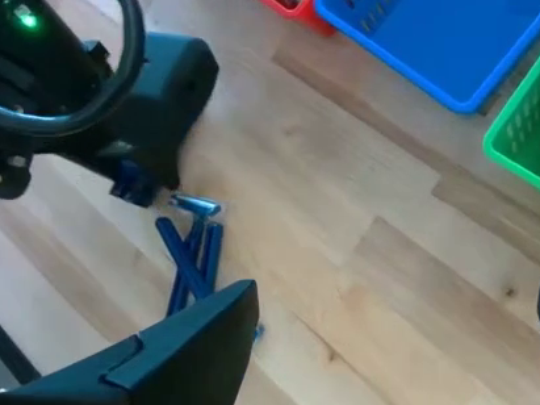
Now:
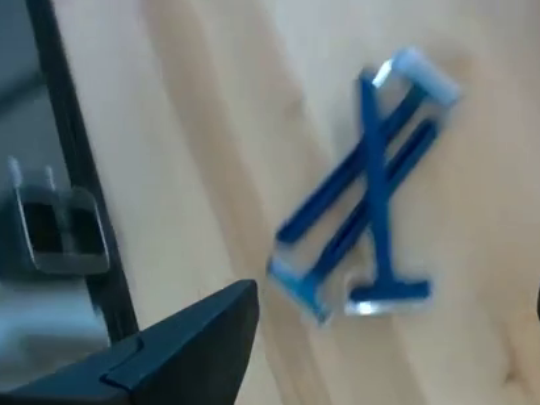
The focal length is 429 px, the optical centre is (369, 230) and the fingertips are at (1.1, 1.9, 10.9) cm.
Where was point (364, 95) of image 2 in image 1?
[165, 232]
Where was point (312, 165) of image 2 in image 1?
[160, 286]
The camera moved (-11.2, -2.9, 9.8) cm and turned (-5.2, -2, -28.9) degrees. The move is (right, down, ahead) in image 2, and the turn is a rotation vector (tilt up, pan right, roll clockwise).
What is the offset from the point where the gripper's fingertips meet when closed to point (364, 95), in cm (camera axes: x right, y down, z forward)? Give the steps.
Same point in image 1: (165, 232)
Lens distortion: small
Without the rotation = (165, 232) rotated by (5.2, 2, 28.9) degrees = (214, 100)
Disparity in x = 214 − 364 = -150 px
Pixels from centre = 214 − 369 = -155 px
Depth = (focal length × move right − pixels from centre × move ahead) ÷ disparity = (429 × (-11.2) − (-155) × 9.8) ÷ (-150) = (-4804.8 − (-1519)) ÷ (-150) = -3285.8 ÷ (-150) = 21.9 cm
Right of the camera = (x − centre x) × depth ÷ focal length = (364 − 369) × 21.9 ÷ 429 = -0.3 cm
Down from the camera = (y − centre y) × depth ÷ focal length = (95 − 230) × 21.9 ÷ 429 = -6.9 cm
From the fingertips = (right, down, depth) − fingertips = (-0.3, -6.9, 21.9) − (1.1, 1.9, 10.9) = (-1.4, -8.8, 11.0) cm
Between the fingers? no
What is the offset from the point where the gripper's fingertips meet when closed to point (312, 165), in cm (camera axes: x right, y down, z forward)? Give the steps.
Same point in image 1: (160, 286)
Lens distortion: small
Without the rotation = (160, 286) rotated by (5.2, 2, 28.9) degrees = (186, 145)
Disparity in x = 186 − 312 = -126 px
Pixels from centre = 186 − 369 = -183 px
Depth = (focal length × move right − pixels from centre × move ahead) ÷ disparity = (429 × (-11.2) − (-183) × 9.8) ÷ (-126) = (-4804.8 − (-1793.4)) ÷ (-126) = -3011.4 ÷ (-126) = 23.9 cm
Right of the camera = (x − centre x) × depth ÷ focal length = (312 − 369) × 23.9 ÷ 429 = -3.2 cm
Down from the camera = (y − centre y) × depth ÷ focal length = (165 − 230) × 23.9 ÷ 429 = -3.6 cm
From the fingertips = (right, down, depth) − fingertips = (-3.2, -3.6, 23.9) − (1.1, 1.9, 10.9) = (-4.3, -5.5, 13.0) cm
Between the fingers? no
